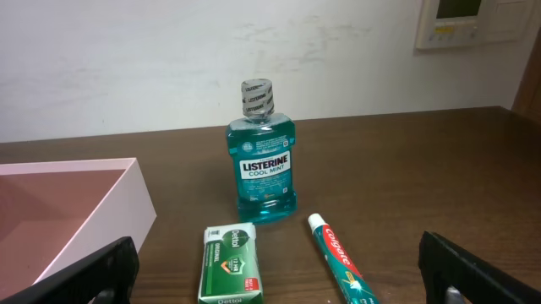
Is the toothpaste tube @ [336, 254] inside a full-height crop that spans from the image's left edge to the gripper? no
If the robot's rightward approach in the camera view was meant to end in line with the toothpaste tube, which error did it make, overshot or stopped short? stopped short
